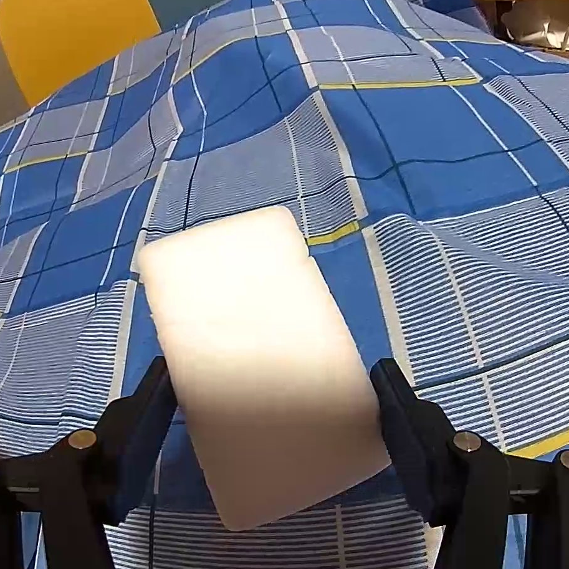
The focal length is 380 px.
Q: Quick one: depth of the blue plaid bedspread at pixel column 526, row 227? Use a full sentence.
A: The blue plaid bedspread has a depth from the camera of 7.9 inches.
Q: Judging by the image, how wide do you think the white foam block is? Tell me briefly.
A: The white foam block is roughly 2.2 inches across.
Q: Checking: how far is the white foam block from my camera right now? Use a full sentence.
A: Along the camera's viewing axis, the white foam block is 4.1 inches out.
